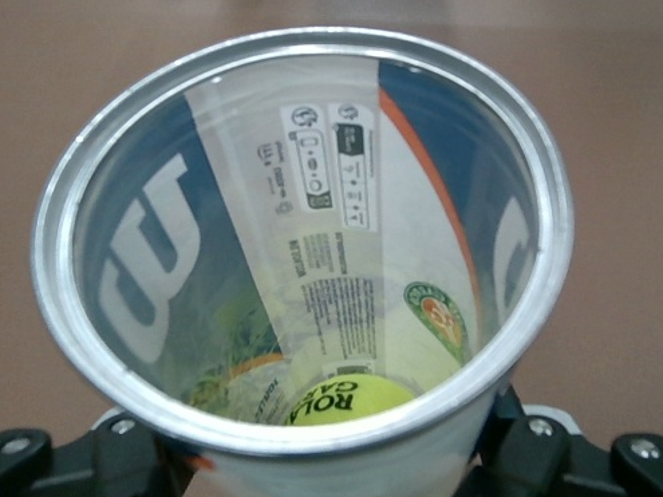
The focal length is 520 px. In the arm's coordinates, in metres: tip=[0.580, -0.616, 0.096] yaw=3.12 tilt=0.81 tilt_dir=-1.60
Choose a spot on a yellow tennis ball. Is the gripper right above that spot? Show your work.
Yellow tennis ball: pixel (343, 398)
Going straight down, the gripper lands at: (351, 423)
Error right in the picture ≈ -0.003 m
Error up in the picture ≈ 0.010 m
Picture right, in the arm's axes = (cos(yaw), sin(yaw)) = (cos(3.12), sin(3.12)) = (-1.000, 0.022)
Picture up, in the arm's axes = (-sin(yaw), cos(yaw)) = (-0.022, -1.000)
Move = error right * picture right + error up * picture up = -0.003 * (-1.000, 0.022) + 0.010 * (-0.022, -1.000) = (0.003, -0.010) m
New position = tip + move = (0.580, -0.616) + (0.003, -0.010) = (0.583, -0.626) m
Distance to move = sqrt(0.003^2 + (-0.010)^2) = 0.010 m
Lined up (within 0.02 m)? 0.010 < 0.02, so yes
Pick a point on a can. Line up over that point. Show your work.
Can: pixel (304, 205)
Going straight down, the gripper lands at: (351, 423)
Error right in the picture ≈ -0.012 m
Error up in the picture ≈ 0.040 m
Picture right, in the arm's axes = (cos(yaw), sin(yaw)) = (cos(3.12), sin(3.12)) = (-1.000, 0.022)
Picture up, in the arm's axes = (-sin(yaw), cos(yaw)) = (-0.022, -1.000)
Move = error right * picture right + error up * picture up = -0.012 * (-1.000, 0.022) + 0.040 * (-0.022, -1.000) = (0.011, -0.040) m
New position = tip + move = (0.580, -0.616) + (0.011, -0.040) = (0.591, -0.656) m
Distance to move = sqrt(0.011^2 + (-0.040)^2) = 0.041 m
Lined up already (within 0.02 m)? 0.041 >= 0.02, so no
